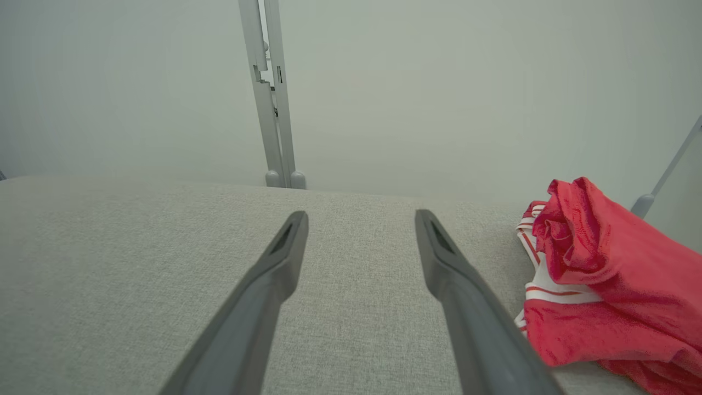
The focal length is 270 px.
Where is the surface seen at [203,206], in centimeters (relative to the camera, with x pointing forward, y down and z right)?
(36.5, 1.3, -19.7)

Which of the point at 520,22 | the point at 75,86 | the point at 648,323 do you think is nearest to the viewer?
the point at 648,323

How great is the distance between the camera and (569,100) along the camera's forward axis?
0.57 meters

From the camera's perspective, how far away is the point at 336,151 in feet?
2.29

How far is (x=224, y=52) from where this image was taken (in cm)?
60.5

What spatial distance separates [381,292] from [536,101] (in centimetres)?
58.6

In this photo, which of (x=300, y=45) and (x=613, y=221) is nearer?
(x=613, y=221)

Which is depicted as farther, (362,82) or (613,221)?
(362,82)

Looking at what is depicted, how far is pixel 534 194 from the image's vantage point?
69.2 centimetres

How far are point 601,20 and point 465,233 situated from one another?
544mm

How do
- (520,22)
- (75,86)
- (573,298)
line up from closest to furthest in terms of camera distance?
(573,298), (520,22), (75,86)

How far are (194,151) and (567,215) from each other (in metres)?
0.81

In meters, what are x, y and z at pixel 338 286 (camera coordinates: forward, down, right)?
(0.250, 0.083, -0.010)

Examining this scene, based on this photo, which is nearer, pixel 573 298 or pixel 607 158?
pixel 573 298

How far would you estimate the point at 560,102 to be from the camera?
1.887 ft

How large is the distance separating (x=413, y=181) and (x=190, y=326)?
60.1 cm

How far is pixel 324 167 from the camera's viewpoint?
729 millimetres

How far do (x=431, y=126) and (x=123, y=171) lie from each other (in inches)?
35.02

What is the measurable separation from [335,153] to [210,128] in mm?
333

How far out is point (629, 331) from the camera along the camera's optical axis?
0.17 meters

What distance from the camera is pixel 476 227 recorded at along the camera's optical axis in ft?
1.11

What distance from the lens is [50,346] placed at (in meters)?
0.19

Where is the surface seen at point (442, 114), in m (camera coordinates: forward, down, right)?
(0.617, -0.188, 0.214)
